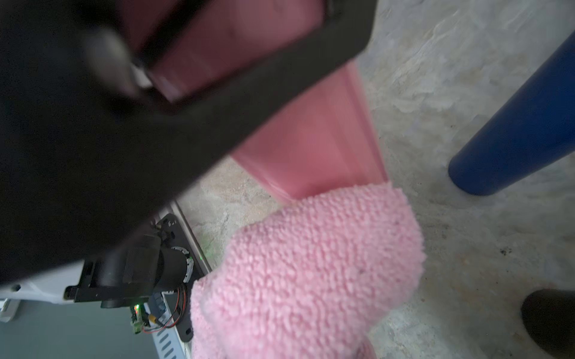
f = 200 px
depth to point (x=442, y=290) = 25.2 centimeters
distance camera to point (x=195, y=245) = 37.0 centimeters
farther-by point (x=398, y=67) vs point (x=515, y=316) = 15.0 centimeters
closer to viewer point (x=399, y=121) vs point (x=485, y=261) = Point (x=485, y=261)
